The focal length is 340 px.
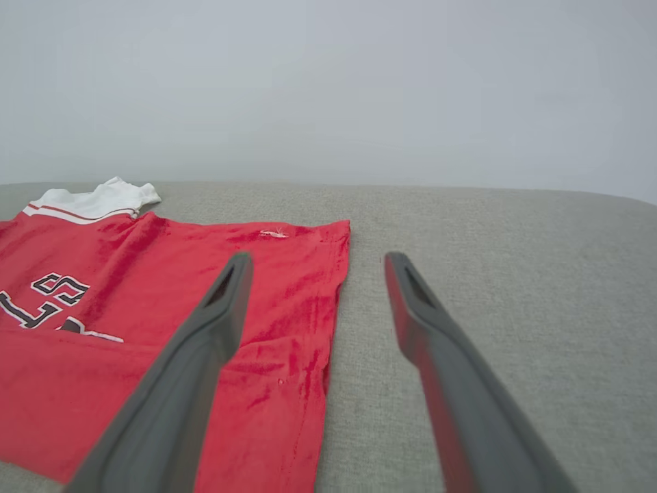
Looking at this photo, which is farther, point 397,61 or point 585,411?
point 397,61

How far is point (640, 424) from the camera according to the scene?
18.7 centimetres

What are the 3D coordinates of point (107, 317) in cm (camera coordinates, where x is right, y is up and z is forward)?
(-17.3, -5.5, 25.3)

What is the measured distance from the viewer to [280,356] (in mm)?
221

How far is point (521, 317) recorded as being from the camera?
24.6cm

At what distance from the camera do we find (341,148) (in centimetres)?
57.3

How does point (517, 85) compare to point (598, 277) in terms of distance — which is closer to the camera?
point (598, 277)

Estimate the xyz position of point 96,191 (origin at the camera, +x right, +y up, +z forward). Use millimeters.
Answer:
(-307, 74, 426)

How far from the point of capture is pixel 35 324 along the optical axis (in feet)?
0.817

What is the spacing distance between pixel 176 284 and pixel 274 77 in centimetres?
38.2

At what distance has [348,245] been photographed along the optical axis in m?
0.308

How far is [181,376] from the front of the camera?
0.217ft

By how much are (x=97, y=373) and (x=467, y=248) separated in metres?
0.310

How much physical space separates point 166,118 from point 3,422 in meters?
0.525

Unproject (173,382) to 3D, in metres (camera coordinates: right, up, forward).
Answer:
(-0.031, -0.027, 0.065)

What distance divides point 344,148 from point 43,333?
47.3cm

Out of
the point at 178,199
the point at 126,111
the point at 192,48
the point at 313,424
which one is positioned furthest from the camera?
the point at 126,111

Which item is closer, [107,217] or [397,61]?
[107,217]

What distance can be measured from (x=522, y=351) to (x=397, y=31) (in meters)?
0.438

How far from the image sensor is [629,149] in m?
0.512

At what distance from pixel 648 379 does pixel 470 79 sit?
42.6cm

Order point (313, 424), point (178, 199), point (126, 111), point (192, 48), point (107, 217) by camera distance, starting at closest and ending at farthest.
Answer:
point (313, 424) < point (107, 217) < point (178, 199) < point (192, 48) < point (126, 111)

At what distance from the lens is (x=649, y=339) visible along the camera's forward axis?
23.0 centimetres
